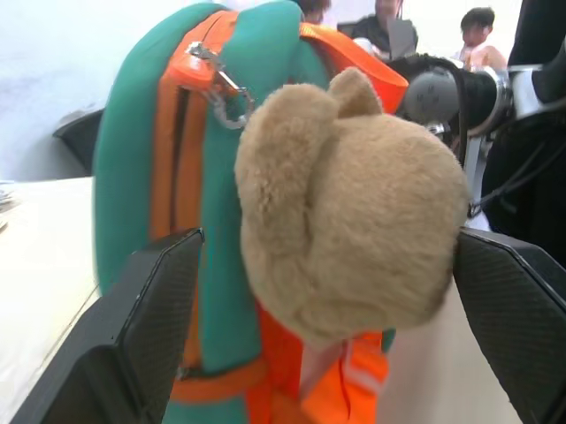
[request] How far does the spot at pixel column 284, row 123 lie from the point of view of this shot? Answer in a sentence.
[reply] The range from the camera to the spot at pixel column 284, row 123 is 0.089 m.
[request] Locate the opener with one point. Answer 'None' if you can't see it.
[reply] None
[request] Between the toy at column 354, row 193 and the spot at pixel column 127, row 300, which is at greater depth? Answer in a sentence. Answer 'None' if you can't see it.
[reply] Of the two, the toy at column 354, row 193 and the spot at pixel column 127, row 300, the farther is the toy at column 354, row 193.
